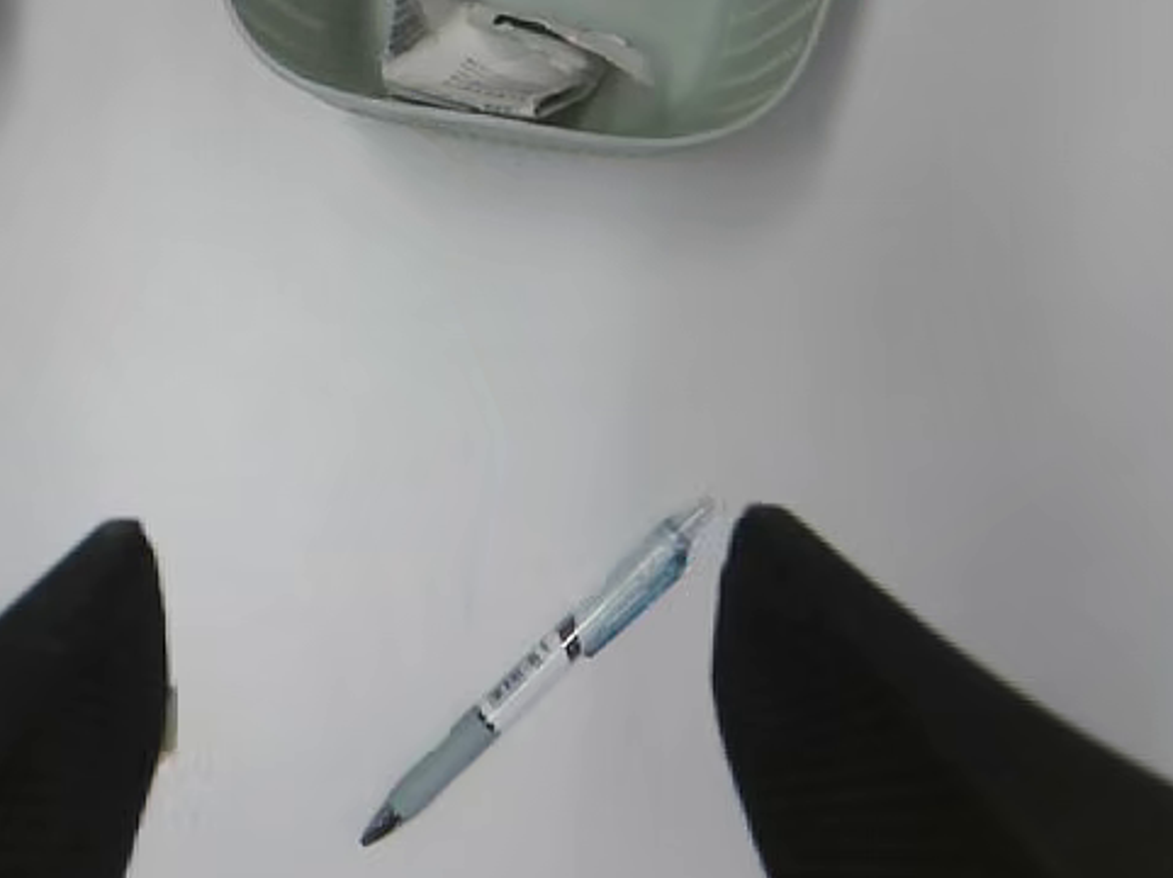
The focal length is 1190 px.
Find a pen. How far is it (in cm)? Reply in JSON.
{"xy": [658, 560], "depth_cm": 36.3}
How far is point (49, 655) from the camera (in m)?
0.091
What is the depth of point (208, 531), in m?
0.377
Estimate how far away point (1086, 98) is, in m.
0.360
